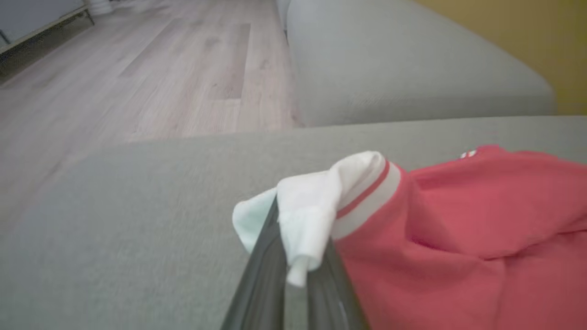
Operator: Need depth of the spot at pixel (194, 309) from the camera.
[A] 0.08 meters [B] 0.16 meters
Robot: [B] 0.16 meters
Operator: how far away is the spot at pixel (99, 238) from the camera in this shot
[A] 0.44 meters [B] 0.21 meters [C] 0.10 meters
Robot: [B] 0.21 meters
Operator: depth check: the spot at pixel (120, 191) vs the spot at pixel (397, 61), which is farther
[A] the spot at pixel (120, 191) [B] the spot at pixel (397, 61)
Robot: [B] the spot at pixel (397, 61)
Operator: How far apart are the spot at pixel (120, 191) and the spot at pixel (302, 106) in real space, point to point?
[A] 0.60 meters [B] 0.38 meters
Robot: [A] 0.60 meters
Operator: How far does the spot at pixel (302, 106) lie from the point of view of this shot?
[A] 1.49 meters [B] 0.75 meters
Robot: [B] 0.75 meters
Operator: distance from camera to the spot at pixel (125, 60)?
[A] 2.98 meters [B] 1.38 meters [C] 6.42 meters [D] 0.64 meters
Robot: [B] 1.38 meters
